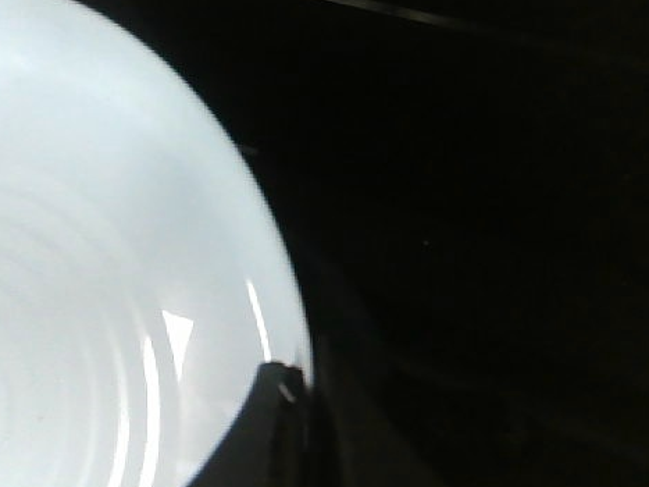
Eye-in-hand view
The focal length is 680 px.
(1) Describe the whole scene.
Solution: Part of a round, glossy white dish with curved ridges and bright reflections fills the left side. A dark shape, likely the gripper, reaches up from the bottom over the dish's rim. The rest of the view is a nearly black surface with a few faint streaks and specks.
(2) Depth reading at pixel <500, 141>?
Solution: 19.3 centimetres
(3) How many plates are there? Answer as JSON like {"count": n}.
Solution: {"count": 1}
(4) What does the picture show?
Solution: A shiny white round dish, partly in view, against a very dark background, with a dark gripper at the bottom edge.
